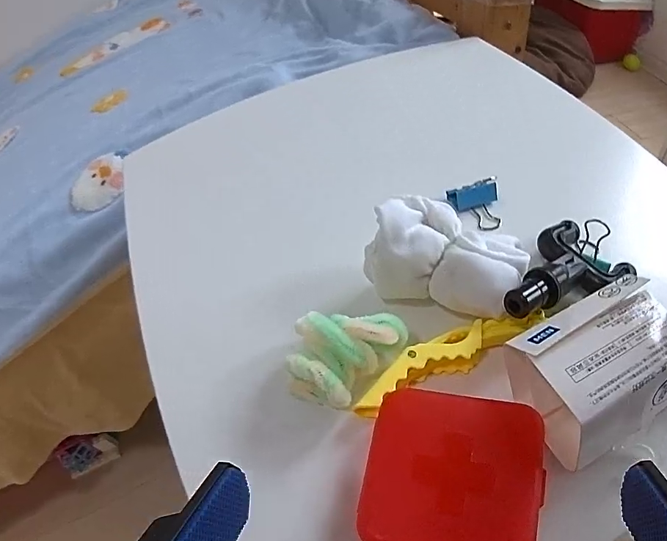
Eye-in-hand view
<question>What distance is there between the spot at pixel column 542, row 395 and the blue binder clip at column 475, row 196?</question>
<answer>13.1 cm</answer>
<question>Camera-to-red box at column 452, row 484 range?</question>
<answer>13.5 cm</answer>
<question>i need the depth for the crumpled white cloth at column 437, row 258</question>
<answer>18.8 cm</answer>
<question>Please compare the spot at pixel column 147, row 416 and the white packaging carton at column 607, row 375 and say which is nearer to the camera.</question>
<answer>The white packaging carton at column 607, row 375</answer>
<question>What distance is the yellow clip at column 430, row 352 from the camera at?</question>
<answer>17.6 cm</answer>
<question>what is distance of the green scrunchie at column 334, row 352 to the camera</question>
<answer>17.4 cm</answer>
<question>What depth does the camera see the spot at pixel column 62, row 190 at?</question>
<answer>44.9 cm</answer>
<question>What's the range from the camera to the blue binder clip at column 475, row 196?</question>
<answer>23.9 cm</answer>
